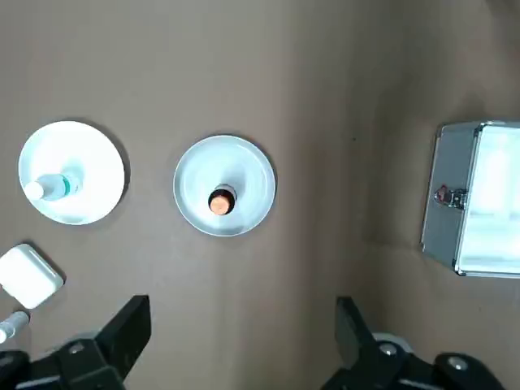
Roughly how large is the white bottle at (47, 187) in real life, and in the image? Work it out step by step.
Real size ≈ 9.0 cm
Edges: (24, 187), (80, 187)
Size in the image = 80 - 24 = 56 px
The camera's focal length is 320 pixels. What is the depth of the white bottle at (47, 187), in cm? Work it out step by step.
Distance = focal length · real size / size in the image = 320 · 9.0 / 56 = 51.4 cm
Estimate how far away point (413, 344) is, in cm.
65.8
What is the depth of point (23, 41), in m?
0.535
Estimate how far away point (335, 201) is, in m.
0.603
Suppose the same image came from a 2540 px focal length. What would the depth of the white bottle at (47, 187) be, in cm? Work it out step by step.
Distance = focal length · real size / size in the image = 2540 · 9.0 / 56 = 408.2 cm
